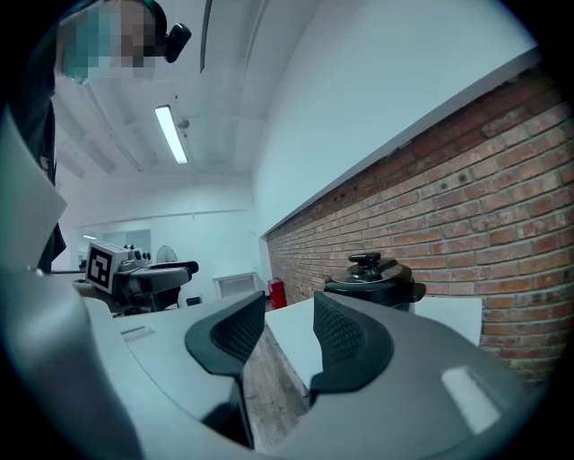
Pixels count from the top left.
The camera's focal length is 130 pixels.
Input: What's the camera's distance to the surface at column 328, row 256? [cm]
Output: around 107.3 cm
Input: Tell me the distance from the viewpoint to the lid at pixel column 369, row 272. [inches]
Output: around 12.5 in
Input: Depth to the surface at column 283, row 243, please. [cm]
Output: around 201.1 cm
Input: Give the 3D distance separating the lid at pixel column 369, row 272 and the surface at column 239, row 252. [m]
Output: around 2.891 m
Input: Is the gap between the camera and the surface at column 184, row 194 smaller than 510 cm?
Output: yes
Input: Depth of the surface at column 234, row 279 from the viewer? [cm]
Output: around 256.3 cm
